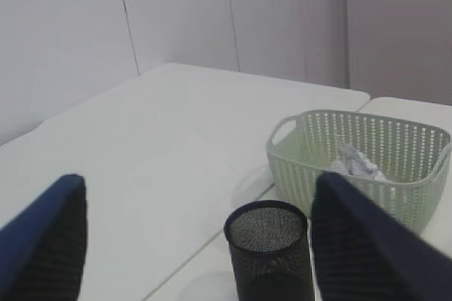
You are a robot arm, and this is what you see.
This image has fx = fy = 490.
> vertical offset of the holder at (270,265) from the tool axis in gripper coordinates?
26.0 centimetres down
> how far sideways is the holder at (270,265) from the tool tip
7.3 centimetres to the right
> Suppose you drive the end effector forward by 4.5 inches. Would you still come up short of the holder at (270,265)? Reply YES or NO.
YES
